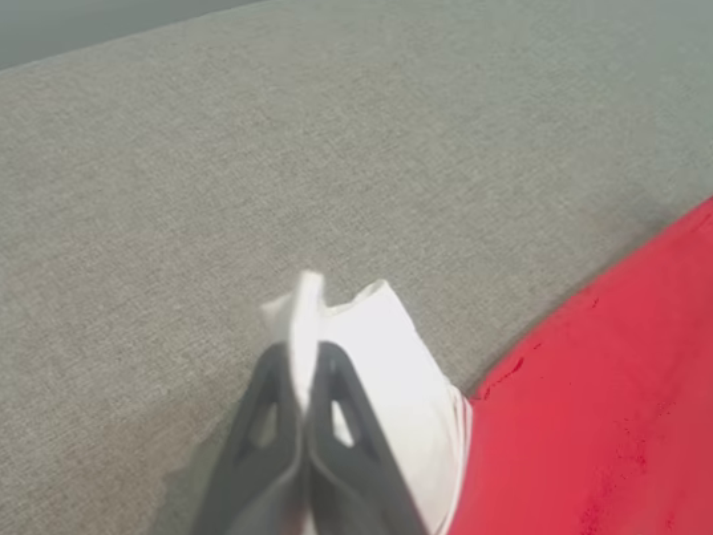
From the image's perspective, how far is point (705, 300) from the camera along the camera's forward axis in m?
0.30

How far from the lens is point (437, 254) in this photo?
317mm

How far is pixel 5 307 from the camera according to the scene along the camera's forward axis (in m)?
0.22

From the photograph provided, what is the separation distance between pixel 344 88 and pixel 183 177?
0.366ft

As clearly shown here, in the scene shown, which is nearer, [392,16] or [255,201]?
[255,201]

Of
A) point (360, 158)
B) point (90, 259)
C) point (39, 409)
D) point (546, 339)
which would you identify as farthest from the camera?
point (360, 158)

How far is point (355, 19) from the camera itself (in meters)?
0.35

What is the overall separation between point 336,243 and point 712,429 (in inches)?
7.40

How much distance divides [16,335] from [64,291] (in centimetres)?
2.4

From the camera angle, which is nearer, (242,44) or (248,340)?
(248,340)

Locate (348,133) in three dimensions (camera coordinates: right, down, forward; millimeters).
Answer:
(-5, -68, 342)

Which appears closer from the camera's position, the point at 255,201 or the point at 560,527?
the point at 560,527

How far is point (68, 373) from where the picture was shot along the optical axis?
8.48 inches

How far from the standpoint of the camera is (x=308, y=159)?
0.32 metres

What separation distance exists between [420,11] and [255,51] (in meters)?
0.09

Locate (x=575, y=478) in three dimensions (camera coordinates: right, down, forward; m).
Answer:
(0.086, 0.083, 0.258)

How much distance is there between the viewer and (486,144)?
0.35 metres

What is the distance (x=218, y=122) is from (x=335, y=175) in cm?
6.1

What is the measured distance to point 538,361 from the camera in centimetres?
28.0

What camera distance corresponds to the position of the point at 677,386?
0.30 meters

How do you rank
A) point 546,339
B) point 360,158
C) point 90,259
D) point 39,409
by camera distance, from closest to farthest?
1. point 39,409
2. point 90,259
3. point 546,339
4. point 360,158

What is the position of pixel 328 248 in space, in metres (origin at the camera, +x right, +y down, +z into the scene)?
(-0.013, -0.008, 0.296)

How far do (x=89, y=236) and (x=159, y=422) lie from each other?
3.20 inches
